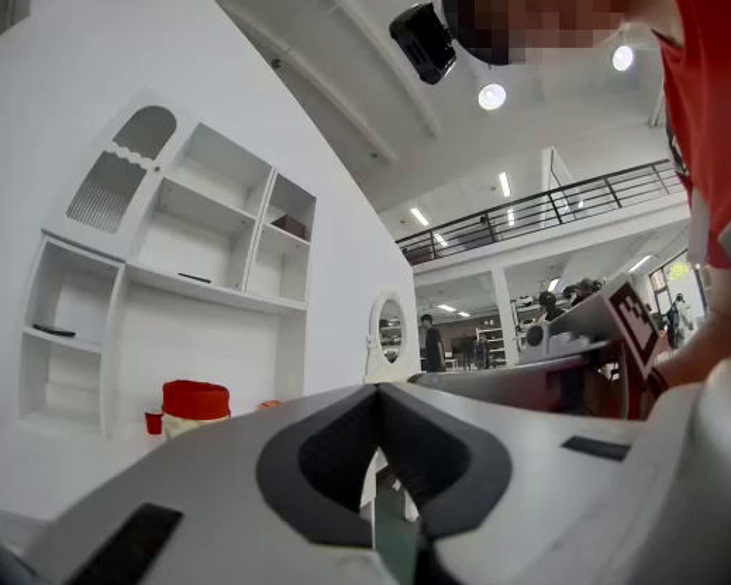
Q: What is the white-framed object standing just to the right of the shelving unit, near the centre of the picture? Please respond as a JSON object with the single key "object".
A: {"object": "oval mirror"}
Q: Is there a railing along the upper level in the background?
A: Yes, there is.
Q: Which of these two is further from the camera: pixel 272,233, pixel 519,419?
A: pixel 272,233
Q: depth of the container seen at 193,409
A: about 40.7 cm
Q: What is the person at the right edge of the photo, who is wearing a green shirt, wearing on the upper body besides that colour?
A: The shirt of the person at the right edge is red rather than green, and no other upper-body garment is clearly visible.
